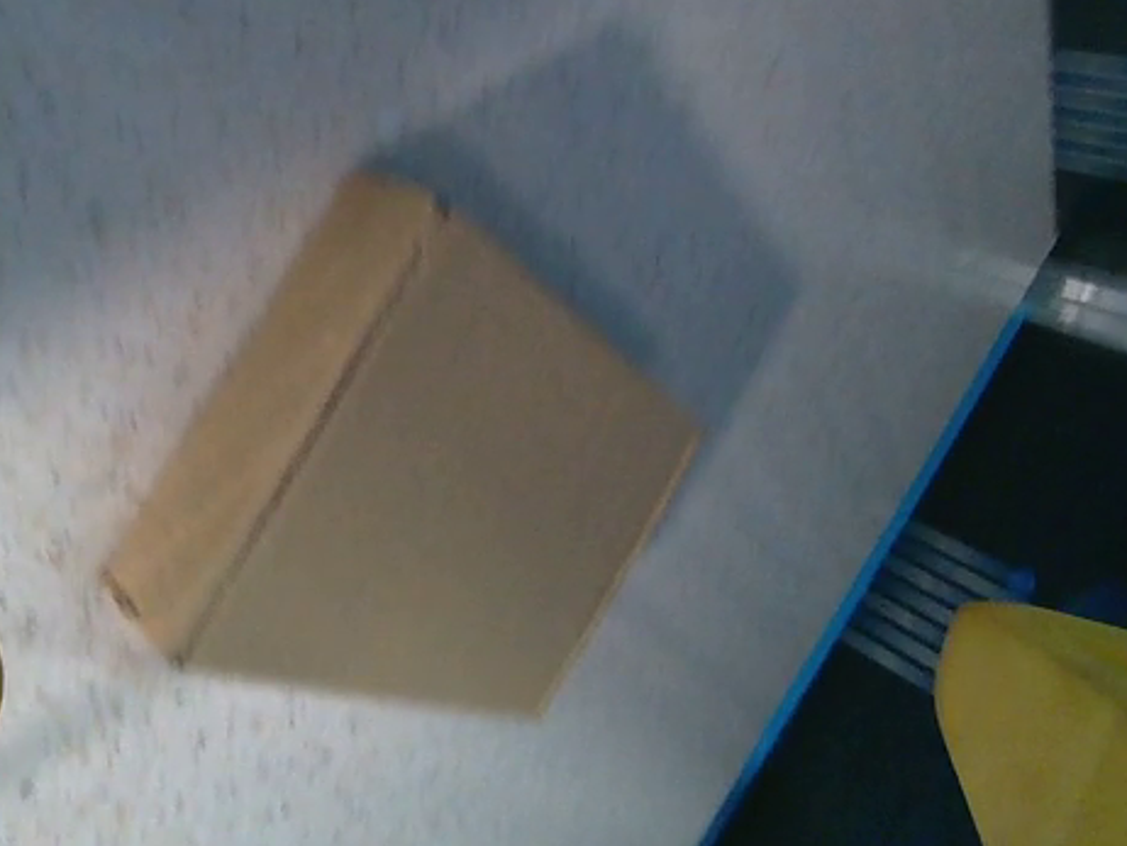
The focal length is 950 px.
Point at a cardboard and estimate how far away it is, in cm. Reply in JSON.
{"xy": [411, 498], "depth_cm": 28.2}
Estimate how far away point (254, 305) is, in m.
0.27
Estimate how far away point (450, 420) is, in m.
0.28
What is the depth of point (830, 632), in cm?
78.4
